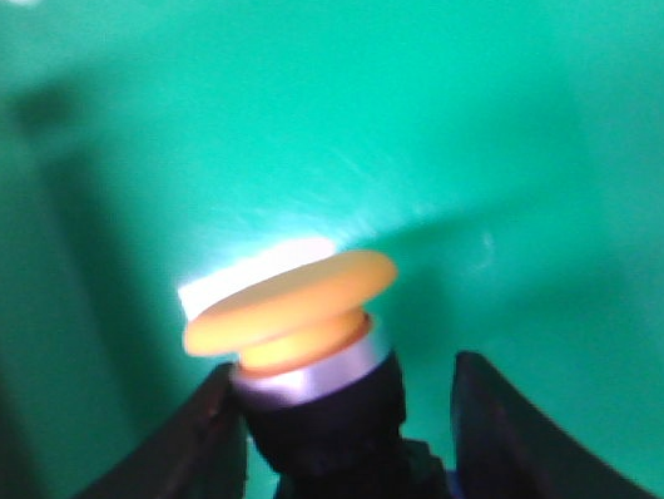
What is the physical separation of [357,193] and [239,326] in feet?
0.251

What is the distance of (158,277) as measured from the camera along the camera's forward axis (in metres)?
0.172

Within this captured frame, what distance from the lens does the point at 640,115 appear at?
0.157 meters

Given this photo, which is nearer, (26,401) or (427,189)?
(26,401)

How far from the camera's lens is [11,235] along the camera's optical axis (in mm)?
157

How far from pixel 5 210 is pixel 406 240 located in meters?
0.103

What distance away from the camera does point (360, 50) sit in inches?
6.43

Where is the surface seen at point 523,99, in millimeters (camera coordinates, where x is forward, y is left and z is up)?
(160, -50, 39)

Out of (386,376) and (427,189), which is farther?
(427,189)

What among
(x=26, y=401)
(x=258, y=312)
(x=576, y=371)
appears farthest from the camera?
(x=576, y=371)

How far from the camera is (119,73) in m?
0.171

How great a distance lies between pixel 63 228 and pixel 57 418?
0.053 m

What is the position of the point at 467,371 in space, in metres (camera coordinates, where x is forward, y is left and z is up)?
(0.107, -0.024, -0.021)

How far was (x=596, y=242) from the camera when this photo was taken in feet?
0.524

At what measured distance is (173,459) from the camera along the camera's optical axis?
0.079 m

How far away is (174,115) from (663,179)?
13.0cm

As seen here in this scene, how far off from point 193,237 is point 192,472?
10.0cm

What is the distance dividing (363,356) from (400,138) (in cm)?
8.0

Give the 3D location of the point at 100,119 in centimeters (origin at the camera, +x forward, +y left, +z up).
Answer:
(17.2, 6.4, 3.6)

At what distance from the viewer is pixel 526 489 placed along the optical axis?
0.075 meters

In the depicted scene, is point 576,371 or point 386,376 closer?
point 386,376

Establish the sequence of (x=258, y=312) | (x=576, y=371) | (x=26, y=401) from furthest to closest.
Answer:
(x=576, y=371)
(x=26, y=401)
(x=258, y=312)

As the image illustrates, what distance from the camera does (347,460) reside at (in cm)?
9.6
